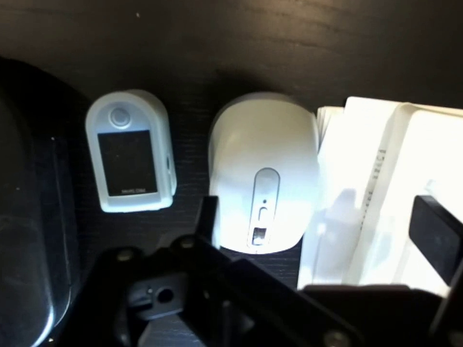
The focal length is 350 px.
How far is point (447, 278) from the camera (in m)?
0.133
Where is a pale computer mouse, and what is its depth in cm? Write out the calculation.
Location: (262, 146)
Opposite edges: (210, 174), (318, 172)
Size in pixels = √((318 - 210)² + (174 - 172)²) = 108 px
Physical size ≈ 5.7 cm
Depth = focal length × physical size / size in pixels = 350 × 5.7 / 108 = 18.5 cm
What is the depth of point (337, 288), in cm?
9.9
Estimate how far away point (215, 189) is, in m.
0.187
